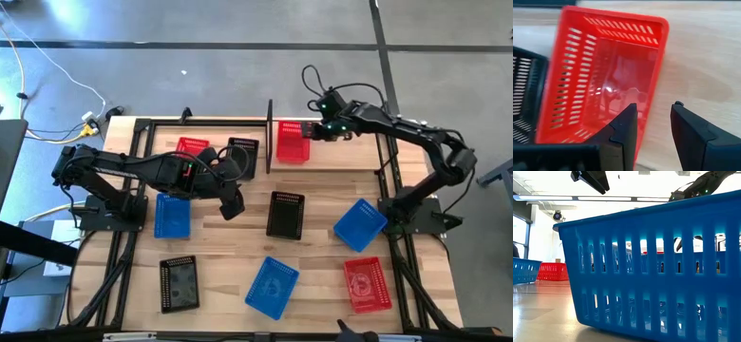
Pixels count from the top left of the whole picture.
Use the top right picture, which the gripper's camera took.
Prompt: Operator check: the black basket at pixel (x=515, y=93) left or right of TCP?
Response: left

